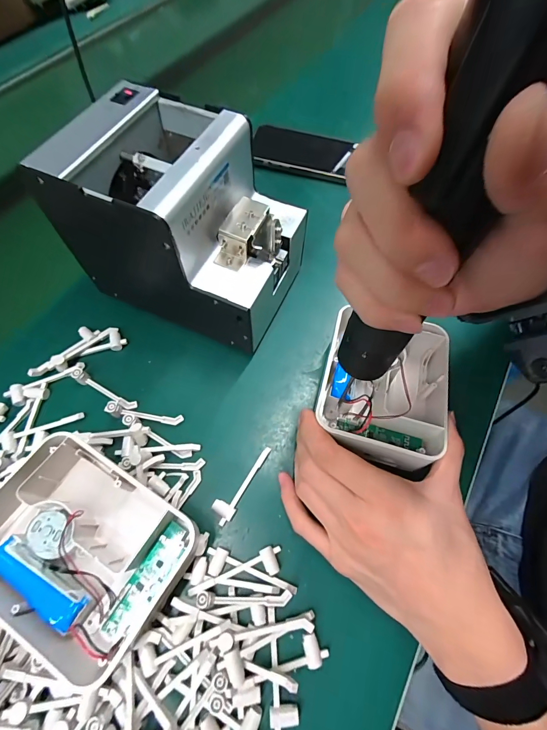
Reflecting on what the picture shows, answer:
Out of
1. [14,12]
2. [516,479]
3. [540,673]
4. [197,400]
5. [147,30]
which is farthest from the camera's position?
[147,30]

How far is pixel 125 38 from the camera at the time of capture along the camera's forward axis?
2.631 ft

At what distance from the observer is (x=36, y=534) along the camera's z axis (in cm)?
21.1

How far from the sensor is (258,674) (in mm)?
220

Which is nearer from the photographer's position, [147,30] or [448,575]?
[448,575]

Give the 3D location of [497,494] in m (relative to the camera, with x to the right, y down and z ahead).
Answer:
(0.274, 0.159, 0.413)

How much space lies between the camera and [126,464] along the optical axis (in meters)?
0.27

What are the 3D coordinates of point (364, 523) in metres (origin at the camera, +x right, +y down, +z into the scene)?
(0.060, 0.105, 0.223)

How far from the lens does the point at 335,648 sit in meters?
0.23

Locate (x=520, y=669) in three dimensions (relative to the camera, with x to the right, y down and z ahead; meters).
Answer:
(0.144, 0.178, 0.196)

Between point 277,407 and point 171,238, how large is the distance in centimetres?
16.8

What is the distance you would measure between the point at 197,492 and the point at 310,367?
6.02 inches

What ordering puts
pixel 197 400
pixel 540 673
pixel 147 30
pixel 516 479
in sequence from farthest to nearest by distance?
pixel 147 30, pixel 516 479, pixel 197 400, pixel 540 673

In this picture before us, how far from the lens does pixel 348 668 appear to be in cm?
22.8

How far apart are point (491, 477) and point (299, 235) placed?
386mm

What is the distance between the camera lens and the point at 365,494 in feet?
0.73

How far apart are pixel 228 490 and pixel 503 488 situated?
34.9 centimetres

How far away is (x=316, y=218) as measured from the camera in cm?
43.6

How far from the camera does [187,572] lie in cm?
25.1

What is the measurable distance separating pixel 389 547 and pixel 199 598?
0.13 meters

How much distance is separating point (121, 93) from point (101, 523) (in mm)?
332

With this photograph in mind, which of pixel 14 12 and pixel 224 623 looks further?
pixel 14 12

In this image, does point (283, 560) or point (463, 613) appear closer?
point (463, 613)
